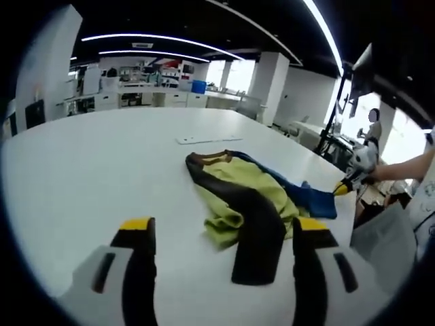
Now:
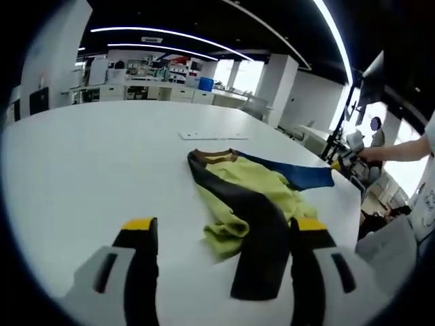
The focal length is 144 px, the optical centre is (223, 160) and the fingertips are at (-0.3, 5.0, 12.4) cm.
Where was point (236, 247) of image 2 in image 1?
[233, 237]
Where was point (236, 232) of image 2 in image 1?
[233, 224]
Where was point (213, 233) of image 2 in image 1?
[212, 226]
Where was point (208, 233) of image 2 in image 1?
[208, 227]
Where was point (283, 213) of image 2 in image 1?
[274, 205]
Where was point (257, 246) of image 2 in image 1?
[252, 235]
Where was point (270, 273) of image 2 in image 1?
[266, 259]
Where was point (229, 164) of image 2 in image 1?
[224, 165]
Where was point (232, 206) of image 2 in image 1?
[228, 200]
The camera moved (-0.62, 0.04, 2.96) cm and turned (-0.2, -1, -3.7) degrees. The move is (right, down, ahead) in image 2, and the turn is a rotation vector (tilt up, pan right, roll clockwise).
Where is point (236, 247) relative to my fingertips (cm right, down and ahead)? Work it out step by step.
In image 1: (233, 237)
Lens distortion: too large to triangulate
Depth ≈ 17.5 cm
Right of the camera ≈ 1.8 cm
Down from the camera ≈ 12.4 cm
Offset = (right, down, depth) - fingertips = (1.8, 12.4, 17.5) - (-0.3, 5.0, 12.4) = (2.1, 7.4, 5.1) cm
Would closing now pinch that exact spot? no
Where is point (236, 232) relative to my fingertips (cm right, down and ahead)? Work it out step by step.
In image 1: (233, 224)
Lens distortion: small
With the camera's turn undone = (233, 224) rotated by (0.2, 1, 3.7) degrees = (231, 224)
Shift in y = 224 - 232 = -8 px, too small to triangulate
Depth ≈ 17.5 cm
Right of the camera ≈ 1.8 cm
Down from the camera ≈ 9.8 cm
Offset = (right, down, depth) - fingertips = (1.8, 9.8, 17.5) - (-0.3, 5.0, 12.4) = (2.1, 4.8, 5.1) cm
Would closing now pinch that exact spot? no
